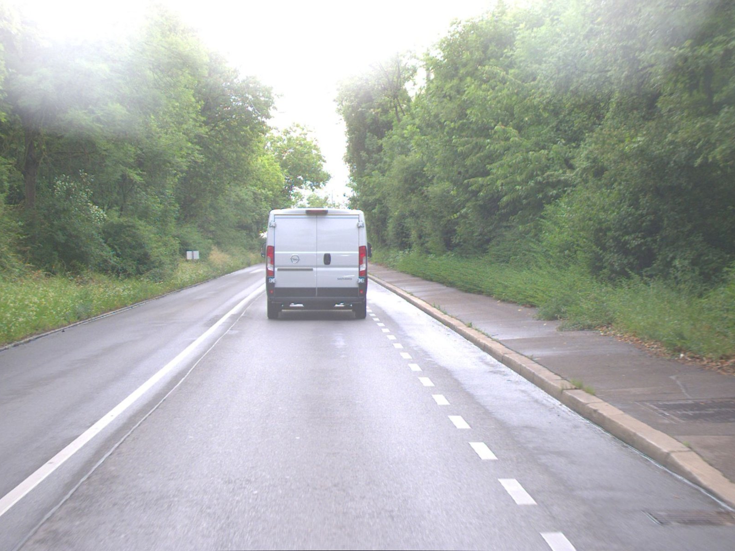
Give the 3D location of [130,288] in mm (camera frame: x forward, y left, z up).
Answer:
(46193, 6971, -378)

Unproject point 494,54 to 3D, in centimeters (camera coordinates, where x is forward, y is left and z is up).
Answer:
(4331, -351, 603)

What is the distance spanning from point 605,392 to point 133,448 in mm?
5196

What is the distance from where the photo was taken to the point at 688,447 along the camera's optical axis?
1167 centimetres

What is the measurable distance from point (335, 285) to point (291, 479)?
2001cm

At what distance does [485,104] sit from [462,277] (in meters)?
6.41

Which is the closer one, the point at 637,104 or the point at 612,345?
the point at 612,345

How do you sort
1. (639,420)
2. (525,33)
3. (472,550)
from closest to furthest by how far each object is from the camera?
(472,550)
(639,420)
(525,33)

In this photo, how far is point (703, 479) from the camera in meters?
10.4

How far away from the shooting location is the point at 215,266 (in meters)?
77.2

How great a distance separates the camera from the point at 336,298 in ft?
100

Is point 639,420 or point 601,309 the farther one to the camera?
point 601,309

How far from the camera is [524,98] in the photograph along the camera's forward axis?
3735 centimetres

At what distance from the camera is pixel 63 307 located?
1303 inches

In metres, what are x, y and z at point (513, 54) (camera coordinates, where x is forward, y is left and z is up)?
(41.44, -3.85, 5.77)

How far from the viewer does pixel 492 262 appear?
1790 inches

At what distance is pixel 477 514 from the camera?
30.6 ft

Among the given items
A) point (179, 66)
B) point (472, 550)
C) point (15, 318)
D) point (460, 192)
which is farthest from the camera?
point (460, 192)

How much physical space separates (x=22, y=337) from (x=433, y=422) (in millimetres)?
14430

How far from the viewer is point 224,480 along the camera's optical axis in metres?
10.5

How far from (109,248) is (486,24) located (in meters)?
13.1

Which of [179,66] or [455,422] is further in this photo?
[179,66]

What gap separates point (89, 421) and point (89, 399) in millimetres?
2195
